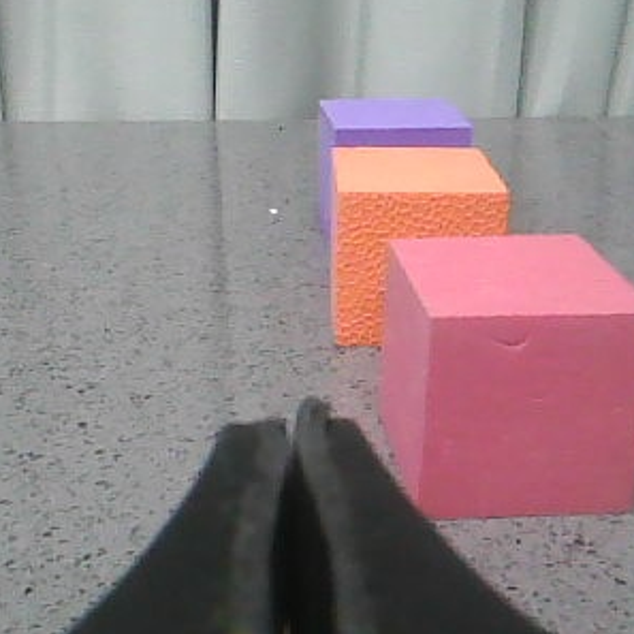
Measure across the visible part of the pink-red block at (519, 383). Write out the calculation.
Actual span ~ 8.3 cm
Edge pixels: (519, 235), (519, 515)
Apparent span = 515 - 235 = 280 px
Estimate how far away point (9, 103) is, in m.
0.726
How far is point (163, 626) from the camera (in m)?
0.075
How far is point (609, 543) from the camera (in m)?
0.275
